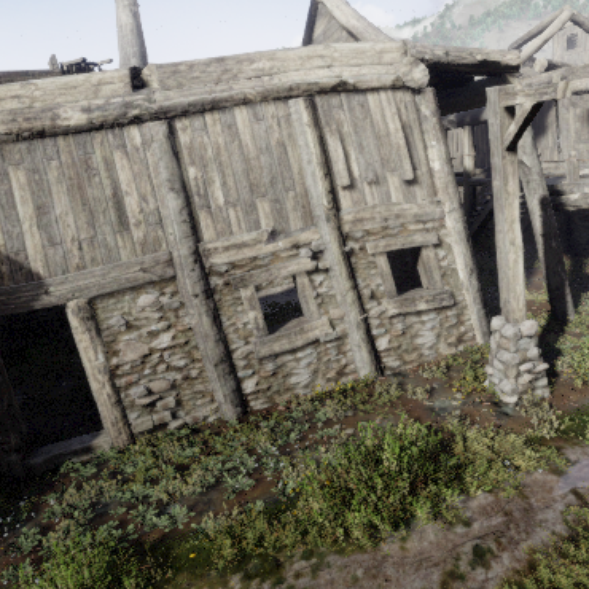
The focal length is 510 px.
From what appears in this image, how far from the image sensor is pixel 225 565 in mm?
5844

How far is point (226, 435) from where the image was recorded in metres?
8.51

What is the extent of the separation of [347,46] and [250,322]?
5.06 meters

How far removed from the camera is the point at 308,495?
6.33 m

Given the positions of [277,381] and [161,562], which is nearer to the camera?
[161,562]

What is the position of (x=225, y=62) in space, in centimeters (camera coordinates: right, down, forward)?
(-111, -379, 811)

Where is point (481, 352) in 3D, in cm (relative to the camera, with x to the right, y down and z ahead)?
(365, 110, 969)

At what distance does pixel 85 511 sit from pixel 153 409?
1.80m

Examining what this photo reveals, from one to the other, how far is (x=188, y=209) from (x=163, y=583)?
197 inches

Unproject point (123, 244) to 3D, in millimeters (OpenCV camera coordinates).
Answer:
(-2623, -832, 8288)

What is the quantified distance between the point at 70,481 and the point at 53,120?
5274mm

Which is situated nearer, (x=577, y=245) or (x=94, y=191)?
(x=94, y=191)

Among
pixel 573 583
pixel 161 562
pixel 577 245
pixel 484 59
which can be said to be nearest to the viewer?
pixel 573 583

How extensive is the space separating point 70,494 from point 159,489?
4.39 feet

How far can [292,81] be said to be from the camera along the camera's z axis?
8276 millimetres

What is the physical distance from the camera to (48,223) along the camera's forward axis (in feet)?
26.4

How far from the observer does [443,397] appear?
27.6ft

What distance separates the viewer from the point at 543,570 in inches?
189

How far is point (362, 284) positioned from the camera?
919 cm

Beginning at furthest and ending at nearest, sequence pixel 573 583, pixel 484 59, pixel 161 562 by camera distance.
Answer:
pixel 484 59
pixel 161 562
pixel 573 583

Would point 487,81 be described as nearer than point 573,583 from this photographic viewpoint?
No

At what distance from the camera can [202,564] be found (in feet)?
19.5

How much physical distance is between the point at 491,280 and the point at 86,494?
10653 millimetres
